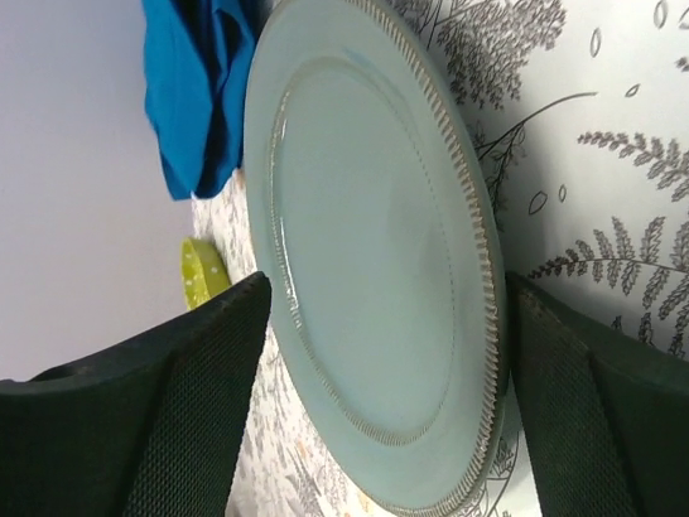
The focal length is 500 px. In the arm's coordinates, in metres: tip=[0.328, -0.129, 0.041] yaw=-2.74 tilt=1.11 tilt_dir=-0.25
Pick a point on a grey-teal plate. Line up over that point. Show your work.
Grey-teal plate: pixel (376, 238)
Spot straight below the gripper: (468, 262)
Error right in the picture ~ -0.056 m
Error up in the picture ~ -0.008 m, after correcting for the viewing angle (in raw pixels, the point is above the landing spot)
Picture right, in the arm's axes = (cos(yaw), sin(yaw)) = (cos(-2.74), sin(-2.74)) = (-0.920, -0.391)
Picture up, in the arm's axes = (-sin(yaw), cos(yaw)) = (0.391, -0.920)
Move = error right * picture right + error up * picture up = -0.056 * (-0.920, -0.391) + (-0.008) * (0.391, -0.920) = (0.048, 0.029) m
Goal = tip + move = (0.328, -0.129) + (0.048, 0.029) = (0.376, -0.100) m
Distance to move = sqrt(0.048**2 + 0.029**2) = 0.056 m
Lined up already (within 0.02 m)? 0.056 >= 0.02, so no
